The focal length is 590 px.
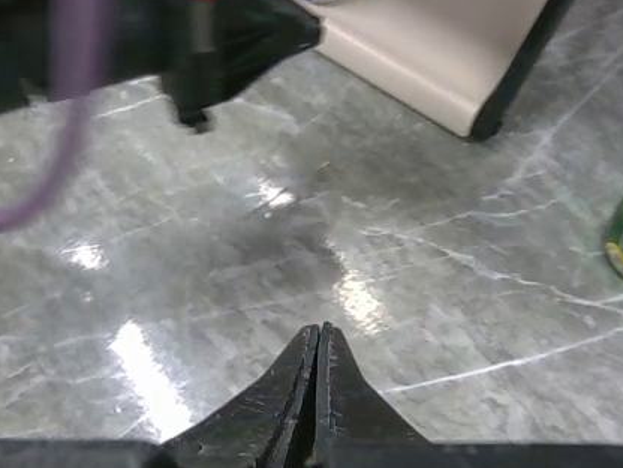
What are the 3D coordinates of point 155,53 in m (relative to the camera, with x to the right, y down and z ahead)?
(-0.065, -0.076, 0.255)

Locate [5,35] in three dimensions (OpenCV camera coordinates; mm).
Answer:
(-113, -73, 226)

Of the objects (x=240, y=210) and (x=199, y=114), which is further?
(x=240, y=210)

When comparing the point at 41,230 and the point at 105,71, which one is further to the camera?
the point at 41,230

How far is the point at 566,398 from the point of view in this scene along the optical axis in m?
0.36

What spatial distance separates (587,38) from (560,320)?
224mm

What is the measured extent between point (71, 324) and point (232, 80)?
0.721ft

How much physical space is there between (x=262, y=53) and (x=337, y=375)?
0.24 metres

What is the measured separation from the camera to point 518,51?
15.23 inches

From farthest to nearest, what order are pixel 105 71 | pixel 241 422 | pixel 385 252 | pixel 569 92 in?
pixel 569 92 > pixel 385 252 > pixel 105 71 > pixel 241 422

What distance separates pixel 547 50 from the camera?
1.476 ft

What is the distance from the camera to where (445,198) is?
1.369 ft

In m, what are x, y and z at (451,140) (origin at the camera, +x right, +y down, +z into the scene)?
(0.103, -0.068, 0.432)

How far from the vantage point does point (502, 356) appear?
37.5 cm

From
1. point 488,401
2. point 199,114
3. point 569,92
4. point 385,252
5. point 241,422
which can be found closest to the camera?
point 241,422

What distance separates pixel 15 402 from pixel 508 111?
1.324 feet

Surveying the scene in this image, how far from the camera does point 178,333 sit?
1.327ft

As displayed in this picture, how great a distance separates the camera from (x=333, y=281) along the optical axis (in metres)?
0.41

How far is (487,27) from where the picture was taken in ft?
1.42

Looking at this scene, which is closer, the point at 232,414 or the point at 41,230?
the point at 232,414

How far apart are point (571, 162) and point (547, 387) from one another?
0.531 feet

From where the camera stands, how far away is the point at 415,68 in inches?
16.78

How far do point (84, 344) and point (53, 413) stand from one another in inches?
1.93
